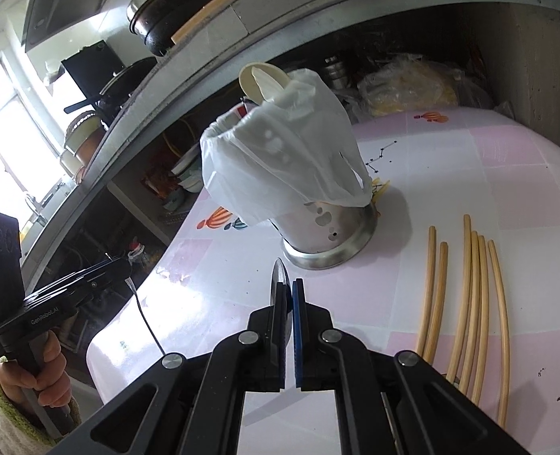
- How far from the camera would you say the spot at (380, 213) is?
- 26.0 cm
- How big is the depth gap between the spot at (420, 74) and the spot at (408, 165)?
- 4.8 cm
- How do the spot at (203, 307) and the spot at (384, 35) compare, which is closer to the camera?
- The spot at (203, 307)
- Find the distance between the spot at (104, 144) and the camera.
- 59.9 cm
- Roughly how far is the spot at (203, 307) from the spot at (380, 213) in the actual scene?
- 25.4 cm
